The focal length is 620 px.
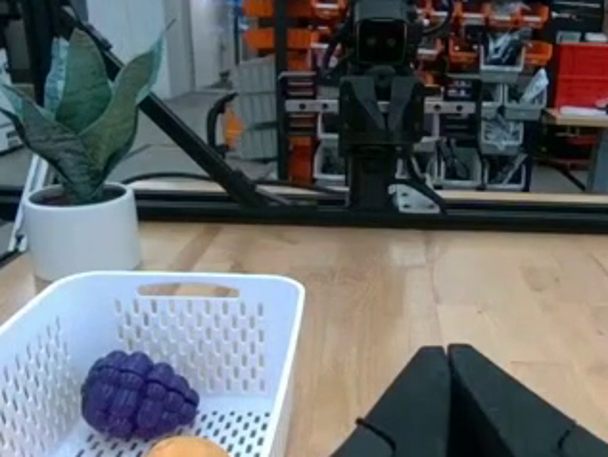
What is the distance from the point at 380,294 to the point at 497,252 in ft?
0.560

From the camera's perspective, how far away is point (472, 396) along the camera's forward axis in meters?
0.080

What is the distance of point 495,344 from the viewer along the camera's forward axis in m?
0.457

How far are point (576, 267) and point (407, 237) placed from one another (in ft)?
0.607

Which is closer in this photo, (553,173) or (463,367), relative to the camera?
(463,367)

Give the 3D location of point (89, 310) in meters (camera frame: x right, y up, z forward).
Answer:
(-0.123, -0.048, 0.378)

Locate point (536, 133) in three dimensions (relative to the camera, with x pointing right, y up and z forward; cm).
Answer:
(79.4, 32.5, 206.8)

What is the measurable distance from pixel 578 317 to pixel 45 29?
0.569 meters

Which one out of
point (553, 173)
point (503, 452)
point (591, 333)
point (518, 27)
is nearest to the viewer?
point (503, 452)

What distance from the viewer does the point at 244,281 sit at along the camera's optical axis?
0.373 metres

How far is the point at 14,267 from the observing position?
2.014ft

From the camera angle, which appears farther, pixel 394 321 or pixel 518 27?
pixel 518 27

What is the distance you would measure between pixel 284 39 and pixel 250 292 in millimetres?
2189

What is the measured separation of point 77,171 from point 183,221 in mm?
182

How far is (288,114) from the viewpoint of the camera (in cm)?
242.2

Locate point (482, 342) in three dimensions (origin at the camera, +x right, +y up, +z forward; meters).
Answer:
(0.137, -0.087, 0.461)

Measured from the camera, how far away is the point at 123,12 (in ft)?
15.434

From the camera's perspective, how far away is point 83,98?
545 millimetres

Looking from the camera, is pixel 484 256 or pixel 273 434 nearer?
pixel 273 434

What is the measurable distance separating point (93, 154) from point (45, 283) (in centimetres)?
12.2

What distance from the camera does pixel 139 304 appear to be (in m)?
0.381

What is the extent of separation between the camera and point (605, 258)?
62.2 centimetres

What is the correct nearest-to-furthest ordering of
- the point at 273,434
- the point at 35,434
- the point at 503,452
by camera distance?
1. the point at 503,452
2. the point at 273,434
3. the point at 35,434
